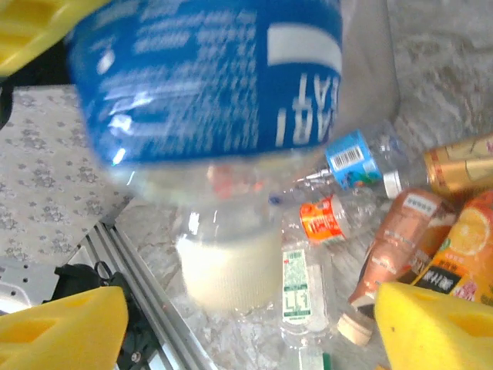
To approach the white cap at (x=350, y=327) from its side facing away from the gripper, should you come in from the right or left, in the camera's view?
right
From the camera's view, to sweep the white cap at (x=350, y=327) away from the gripper, do you sweep to the left?
no
A stop to keep the tall orange juice bottle at (x=459, y=271) from being shoved away by the gripper should go on which side of the tall orange juice bottle at (x=459, y=271), left or right, in the camera's view?
right
With pixel columns counted from the left edge, is the centre column minus the tall orange juice bottle at (x=459, y=271)'s column negative or positive?
negative
